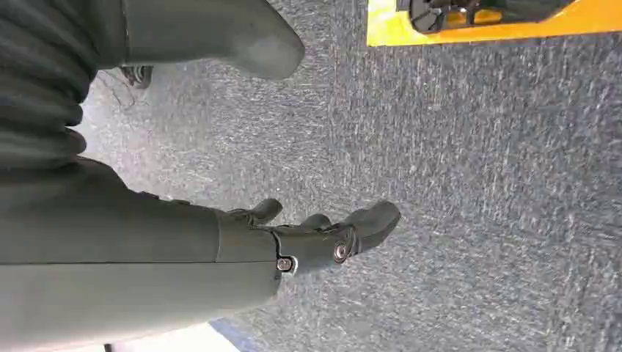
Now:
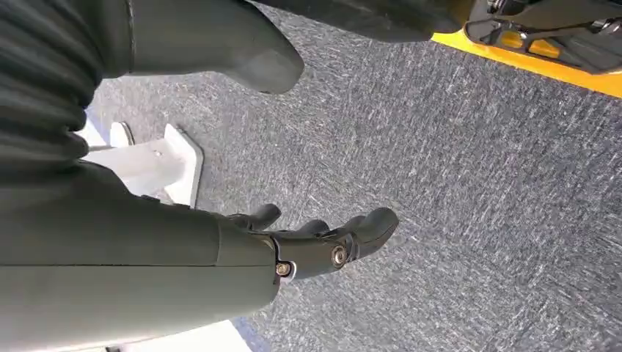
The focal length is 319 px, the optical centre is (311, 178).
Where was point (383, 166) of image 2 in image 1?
[383, 173]
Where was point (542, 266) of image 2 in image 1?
[571, 215]
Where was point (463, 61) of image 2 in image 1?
[421, 54]
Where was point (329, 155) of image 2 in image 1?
[330, 180]
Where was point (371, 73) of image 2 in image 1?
[344, 93]
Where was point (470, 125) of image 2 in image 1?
[449, 106]
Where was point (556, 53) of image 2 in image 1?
[498, 16]
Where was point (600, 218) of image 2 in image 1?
[605, 148]
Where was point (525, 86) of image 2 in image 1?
[484, 55]
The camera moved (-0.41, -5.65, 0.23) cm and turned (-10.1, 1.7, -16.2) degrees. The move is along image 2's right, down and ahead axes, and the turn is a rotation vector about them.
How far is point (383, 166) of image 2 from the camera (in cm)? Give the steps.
In image 1: (383, 173)
Lens distortion: small
With the camera's turn undone = (383, 173) rotated by (10.1, -1.7, 16.2) degrees = (381, 136)
Parallax in y = 136 - 166 = -30 px
Pixels from centre = 136 - 178 = -42 px
Depth = (focal length * move down - pixels from centre * move ahead) / parallax = (319 * (-5.65) - (-42) * 0.23) / (-30) = (-1802.35 - (-9.66)) / (-30) = -1792.69 / (-30) = 59.8 cm
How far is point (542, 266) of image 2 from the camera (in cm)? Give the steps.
In image 1: (571, 215)
Lens distortion: small
With the camera's turn undone = (571, 215) rotated by (10.1, -1.7, 16.2) degrees = (538, 226)
Parallax in y = 226 - 266 = -40 px
Pixels from centre = 226 - 178 = 48 px
Depth = (focal length * move down - pixels from centre * move ahead) / parallax = (319 * (-5.65) - 48 * 0.23) / (-40) = (-1802.35 - 11.04) / (-40) = -1813.39 / (-40) = 45.3 cm
